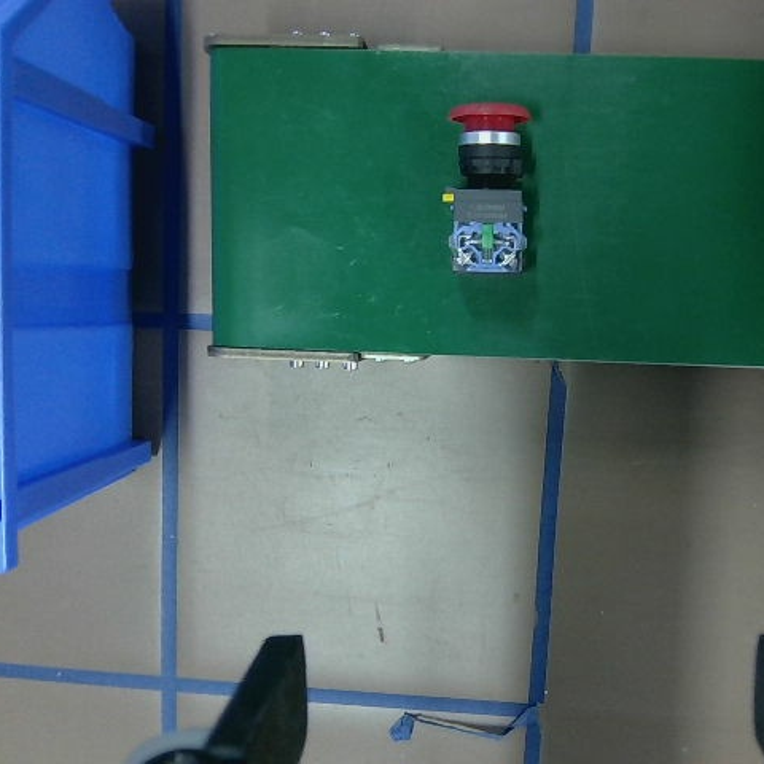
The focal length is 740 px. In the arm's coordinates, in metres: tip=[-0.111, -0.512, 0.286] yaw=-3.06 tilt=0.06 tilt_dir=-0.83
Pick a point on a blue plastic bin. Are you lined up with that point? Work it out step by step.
Blue plastic bin: pixel (56, 134)
Spot straight below the gripper: (521, 444)
Gap right in the picture ≈ -0.222 m
Gap up in the picture ≈ 0.171 m
Picture right, in the arm's axes = (cos(yaw), sin(yaw)) = (cos(-3.06), sin(-3.06)) = (-0.997, -0.082)
Picture up, in the arm's axes = (-sin(yaw), cos(yaw)) = (0.082, -0.997)
Move = gap right * picture right + gap up * picture up = -0.222 * (-0.997, -0.082) + 0.171 * (0.082, -0.997) = (0.235, -0.152) m
Target = tip + move = (-0.111, -0.512) + (0.235, -0.152) = (0.124, -0.664) m
Distance to move = sqrt(0.235^2 + (-0.152)^2) = 0.280 m
Lined up (within 0.02 m)? 0.280 >= 0.02, so no
